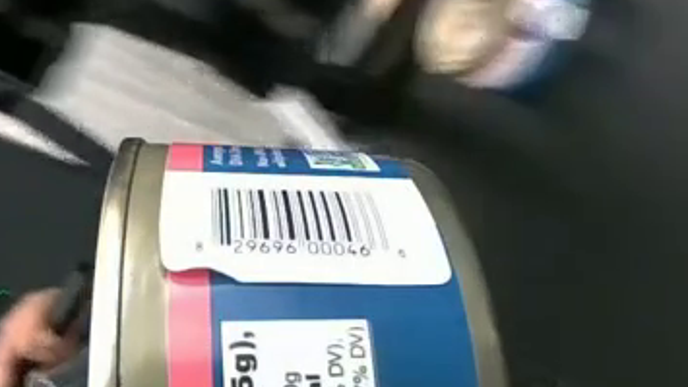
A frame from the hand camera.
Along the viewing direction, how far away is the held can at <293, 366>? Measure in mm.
Roughly 63 mm.
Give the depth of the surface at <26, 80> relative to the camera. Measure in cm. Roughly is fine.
Roughly 21 cm.
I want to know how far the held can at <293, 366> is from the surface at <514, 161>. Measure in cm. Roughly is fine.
Roughly 34 cm.
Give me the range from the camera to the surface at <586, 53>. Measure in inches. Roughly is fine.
Roughly 14 in.
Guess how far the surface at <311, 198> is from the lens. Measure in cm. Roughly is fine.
Roughly 8 cm.
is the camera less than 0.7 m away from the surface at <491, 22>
Yes.
